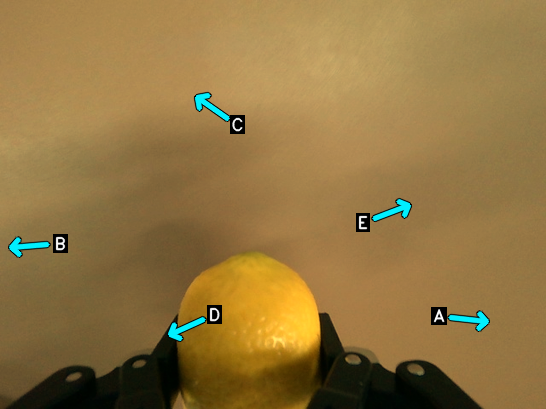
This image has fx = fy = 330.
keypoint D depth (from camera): 13.4 centimeters.
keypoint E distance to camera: 26.0 centimeters.
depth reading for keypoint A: 29.9 centimeters.
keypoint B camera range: 24.9 centimeters.
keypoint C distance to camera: 22.6 centimeters.
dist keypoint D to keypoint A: 29.3 centimeters.
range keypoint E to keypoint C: 17.8 centimeters.
